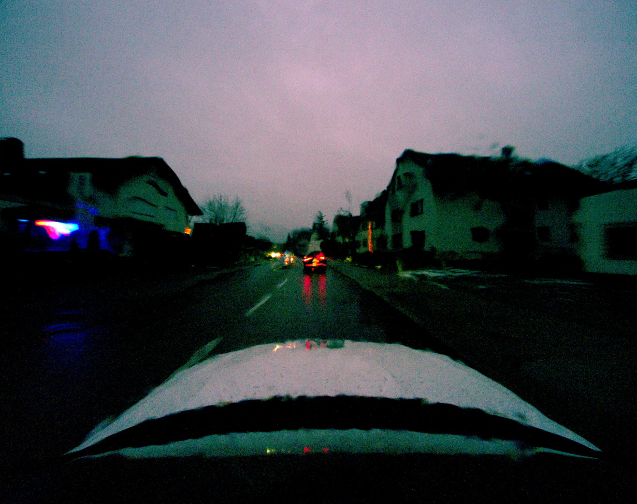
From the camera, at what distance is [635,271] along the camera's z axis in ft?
30.7

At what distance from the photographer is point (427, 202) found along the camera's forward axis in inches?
803

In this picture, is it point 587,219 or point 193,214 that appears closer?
point 587,219

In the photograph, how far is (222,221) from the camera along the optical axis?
38.0 meters

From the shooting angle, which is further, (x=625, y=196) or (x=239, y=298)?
(x=625, y=196)

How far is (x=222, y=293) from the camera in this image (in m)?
9.29

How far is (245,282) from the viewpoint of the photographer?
12.1 meters

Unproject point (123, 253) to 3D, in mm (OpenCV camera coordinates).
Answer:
(-16698, 259, 20003)

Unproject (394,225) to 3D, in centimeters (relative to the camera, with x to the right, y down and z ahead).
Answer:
(816, -278, 2704)

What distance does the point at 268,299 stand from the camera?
25.2 feet

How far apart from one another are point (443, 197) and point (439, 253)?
451 cm

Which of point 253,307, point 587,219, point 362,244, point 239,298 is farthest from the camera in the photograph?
point 362,244

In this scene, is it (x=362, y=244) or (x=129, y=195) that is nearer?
(x=129, y=195)

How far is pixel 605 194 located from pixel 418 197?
40.8 ft

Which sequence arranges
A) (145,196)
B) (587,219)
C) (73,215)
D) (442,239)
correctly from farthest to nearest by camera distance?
(145,196) → (442,239) → (73,215) → (587,219)

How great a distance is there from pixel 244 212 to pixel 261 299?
34.7 metres

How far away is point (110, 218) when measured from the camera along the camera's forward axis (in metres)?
18.9

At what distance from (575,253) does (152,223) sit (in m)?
31.7

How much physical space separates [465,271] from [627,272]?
591 centimetres

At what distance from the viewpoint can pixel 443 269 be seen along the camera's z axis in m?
14.2

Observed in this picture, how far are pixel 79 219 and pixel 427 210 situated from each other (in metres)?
23.7

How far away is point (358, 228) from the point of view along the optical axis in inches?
1693

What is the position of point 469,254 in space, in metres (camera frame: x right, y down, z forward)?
(12.07, 0.29, 19.59)
